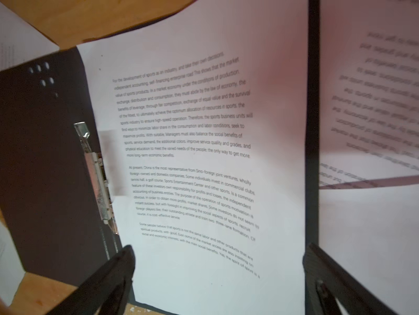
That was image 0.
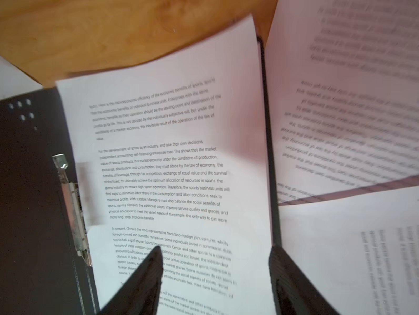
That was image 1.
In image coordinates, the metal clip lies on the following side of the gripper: left.
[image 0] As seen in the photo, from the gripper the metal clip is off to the left.
